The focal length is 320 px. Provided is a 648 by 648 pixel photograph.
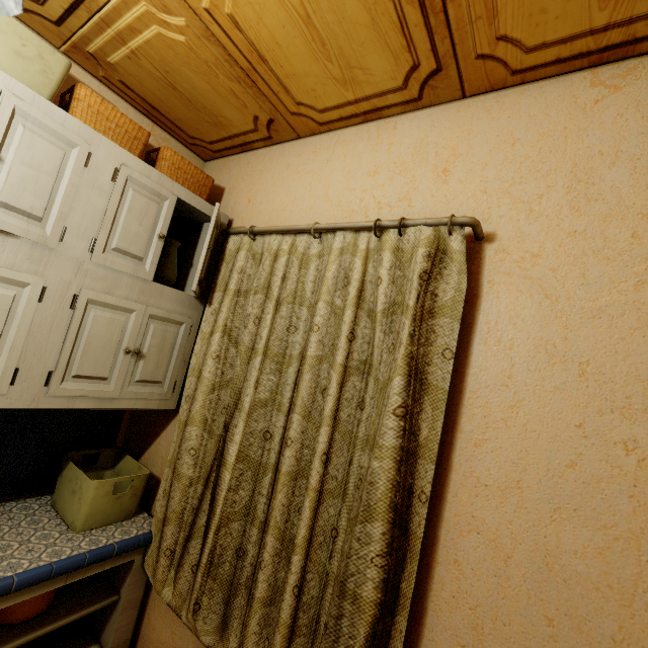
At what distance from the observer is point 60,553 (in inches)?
50.6

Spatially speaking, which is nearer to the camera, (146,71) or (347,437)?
(347,437)

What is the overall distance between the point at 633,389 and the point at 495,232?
595 mm

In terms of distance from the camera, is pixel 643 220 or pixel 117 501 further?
pixel 117 501

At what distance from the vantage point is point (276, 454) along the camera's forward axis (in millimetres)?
1258

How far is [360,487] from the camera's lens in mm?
1016

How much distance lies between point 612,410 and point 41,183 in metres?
1.95

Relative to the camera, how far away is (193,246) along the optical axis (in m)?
1.90

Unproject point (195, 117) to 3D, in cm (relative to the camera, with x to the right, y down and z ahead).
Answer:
(-71, -114, 179)

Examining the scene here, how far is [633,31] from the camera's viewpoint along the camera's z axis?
946 millimetres

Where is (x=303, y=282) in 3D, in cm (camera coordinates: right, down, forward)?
(-9, -18, 142)

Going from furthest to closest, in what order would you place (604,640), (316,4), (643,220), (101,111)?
(101,111), (316,4), (643,220), (604,640)

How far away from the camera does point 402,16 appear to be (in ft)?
3.44

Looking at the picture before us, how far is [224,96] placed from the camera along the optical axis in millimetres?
1580

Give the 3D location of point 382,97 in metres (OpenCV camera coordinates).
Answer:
(0.25, -0.96, 1.37)

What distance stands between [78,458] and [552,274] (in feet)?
7.43

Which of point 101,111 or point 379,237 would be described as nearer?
point 379,237

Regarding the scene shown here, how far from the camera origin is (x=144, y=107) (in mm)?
1806

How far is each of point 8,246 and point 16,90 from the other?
53cm

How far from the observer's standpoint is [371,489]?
3.24 ft

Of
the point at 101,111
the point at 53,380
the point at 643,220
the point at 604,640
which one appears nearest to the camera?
the point at 604,640

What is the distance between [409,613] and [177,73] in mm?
2318

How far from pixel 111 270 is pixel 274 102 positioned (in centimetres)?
108
